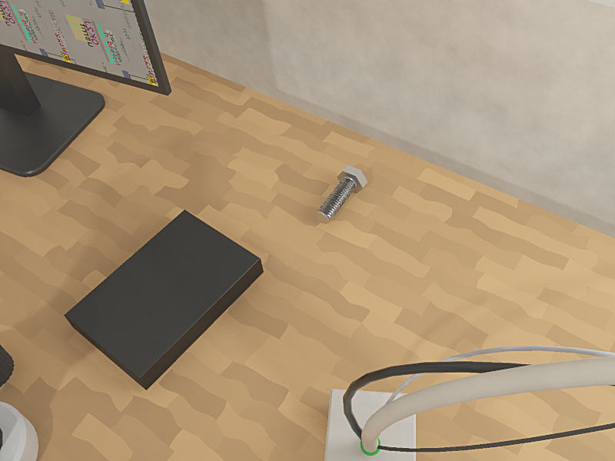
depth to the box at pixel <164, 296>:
678 mm
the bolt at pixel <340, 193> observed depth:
753 mm
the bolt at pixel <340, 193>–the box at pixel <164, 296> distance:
231 mm
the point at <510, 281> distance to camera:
687 mm
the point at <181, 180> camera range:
818 mm
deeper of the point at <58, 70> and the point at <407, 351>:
the point at <58, 70>
